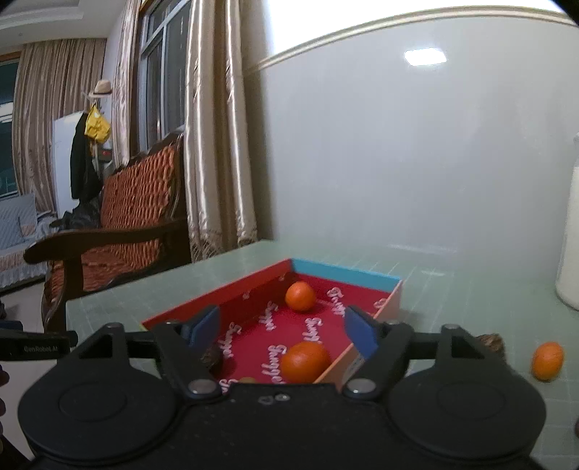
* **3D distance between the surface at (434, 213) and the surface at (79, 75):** 409 cm
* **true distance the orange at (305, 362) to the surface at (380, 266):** 34 cm
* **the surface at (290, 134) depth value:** 67 cm
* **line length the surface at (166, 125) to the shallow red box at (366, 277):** 150 cm
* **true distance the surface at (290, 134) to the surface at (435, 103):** 38 cm
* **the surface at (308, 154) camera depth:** 65 cm
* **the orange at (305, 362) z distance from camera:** 20 cm
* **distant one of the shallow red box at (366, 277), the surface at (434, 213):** the surface at (434, 213)
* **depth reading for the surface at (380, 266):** 49 cm
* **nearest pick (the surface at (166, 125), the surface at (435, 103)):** the surface at (435, 103)
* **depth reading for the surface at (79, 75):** 224 cm
